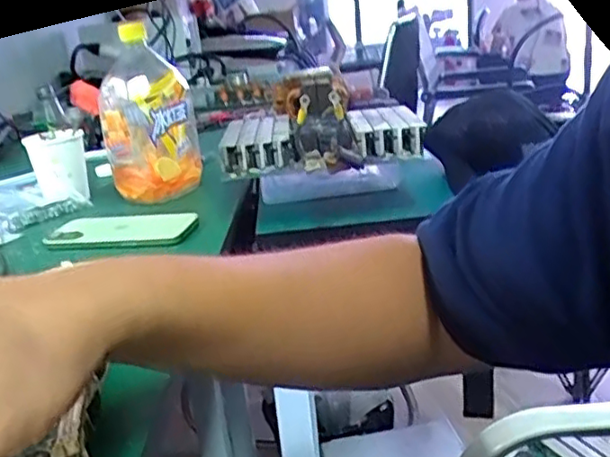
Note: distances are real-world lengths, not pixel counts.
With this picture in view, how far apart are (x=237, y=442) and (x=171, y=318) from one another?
934 millimetres

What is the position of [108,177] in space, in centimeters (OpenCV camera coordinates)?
(-27.8, -7.2, 90.8)

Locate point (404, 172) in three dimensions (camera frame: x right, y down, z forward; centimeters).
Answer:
(12.4, -7.0, 80.2)

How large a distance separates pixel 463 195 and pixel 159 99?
0.46m

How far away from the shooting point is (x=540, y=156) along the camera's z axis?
13.35 inches

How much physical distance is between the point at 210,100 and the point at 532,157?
4.520ft

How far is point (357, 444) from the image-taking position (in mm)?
1106

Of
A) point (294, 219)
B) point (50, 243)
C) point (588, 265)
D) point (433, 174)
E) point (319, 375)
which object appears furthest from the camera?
point (433, 174)

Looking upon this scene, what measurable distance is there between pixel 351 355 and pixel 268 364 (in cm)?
5.3

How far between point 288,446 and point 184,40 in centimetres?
172.9

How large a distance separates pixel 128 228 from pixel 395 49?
0.76m

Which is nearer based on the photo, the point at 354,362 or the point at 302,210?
the point at 354,362

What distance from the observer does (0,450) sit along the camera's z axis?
0.701ft

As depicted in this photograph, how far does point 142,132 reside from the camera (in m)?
0.82

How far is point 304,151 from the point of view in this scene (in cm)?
64.2

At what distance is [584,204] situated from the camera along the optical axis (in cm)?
29.5

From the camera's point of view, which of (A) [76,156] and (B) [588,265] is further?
(A) [76,156]

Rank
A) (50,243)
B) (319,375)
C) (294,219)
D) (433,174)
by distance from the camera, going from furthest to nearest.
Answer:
(433,174)
(294,219)
(50,243)
(319,375)

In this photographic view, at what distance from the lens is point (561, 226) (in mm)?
306

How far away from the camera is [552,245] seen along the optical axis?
0.31 metres

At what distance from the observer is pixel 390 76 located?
3.983 ft

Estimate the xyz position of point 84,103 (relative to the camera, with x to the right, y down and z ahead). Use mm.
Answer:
(-405, -228, 1176)

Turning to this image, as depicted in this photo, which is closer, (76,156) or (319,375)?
(319,375)
